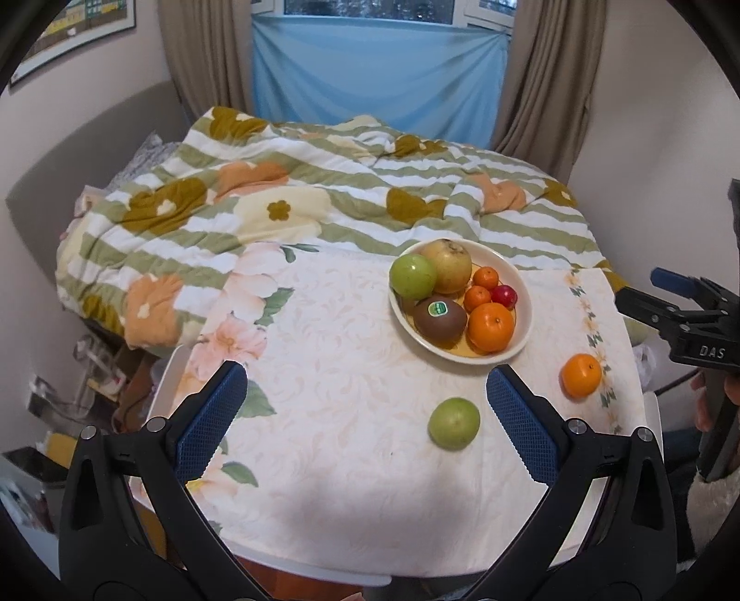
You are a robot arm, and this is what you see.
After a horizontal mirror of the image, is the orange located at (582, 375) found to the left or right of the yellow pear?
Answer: Left.
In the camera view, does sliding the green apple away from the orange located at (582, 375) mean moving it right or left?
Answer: Left.
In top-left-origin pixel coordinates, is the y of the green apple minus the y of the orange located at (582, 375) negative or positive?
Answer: Negative.
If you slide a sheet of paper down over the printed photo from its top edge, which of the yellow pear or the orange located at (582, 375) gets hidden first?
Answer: The yellow pear.
